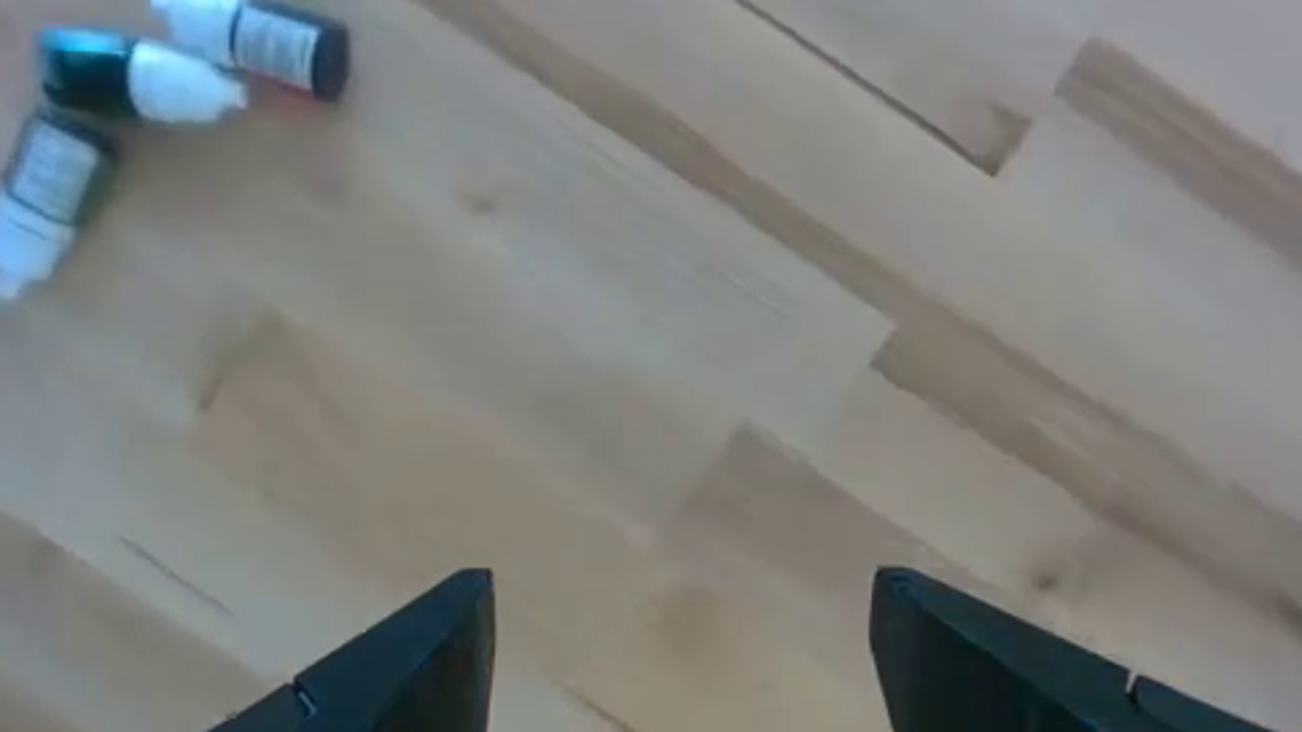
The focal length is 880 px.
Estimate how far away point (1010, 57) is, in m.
0.221
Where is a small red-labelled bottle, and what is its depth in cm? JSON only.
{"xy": [262, 39], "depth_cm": 21.5}
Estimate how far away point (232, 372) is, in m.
0.238
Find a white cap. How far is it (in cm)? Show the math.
Location: (184, 92)
Edge pixels: (171, 122), (196, 59)
Span in pixels = sqrt((196 - 171)**2 + (122 - 59)**2) = 68 px
Real span ~ 1.6 cm
Distance = focal length * real span / span in pixels = 880 * 1.6 / 68 = 20.7 cm
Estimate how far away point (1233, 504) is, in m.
0.233
